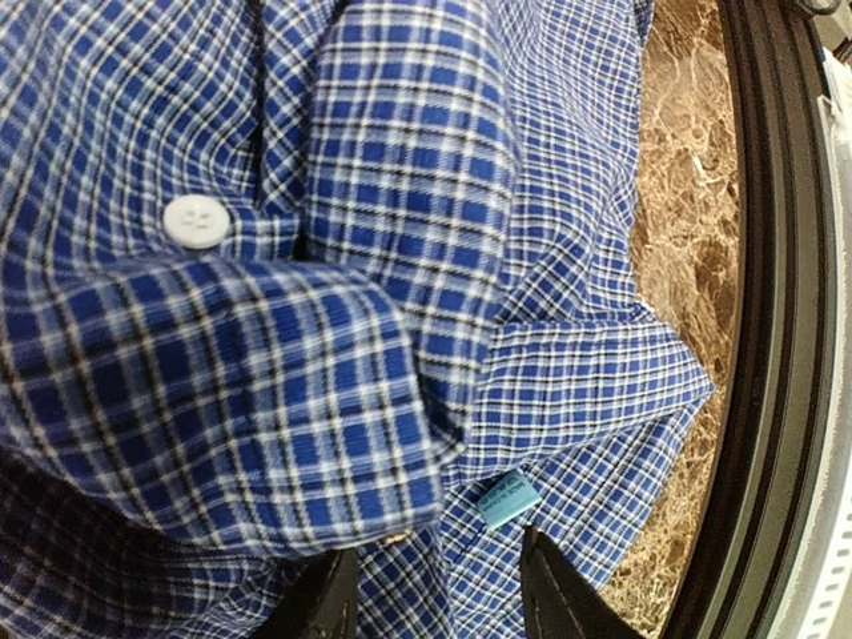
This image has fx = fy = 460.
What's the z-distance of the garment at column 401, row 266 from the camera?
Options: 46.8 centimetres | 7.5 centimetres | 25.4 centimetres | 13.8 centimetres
7.5 centimetres
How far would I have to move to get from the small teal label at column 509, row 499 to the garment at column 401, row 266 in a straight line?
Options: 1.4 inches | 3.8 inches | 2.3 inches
3.8 inches
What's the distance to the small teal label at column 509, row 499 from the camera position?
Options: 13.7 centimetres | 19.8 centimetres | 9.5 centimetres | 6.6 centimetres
13.7 centimetres
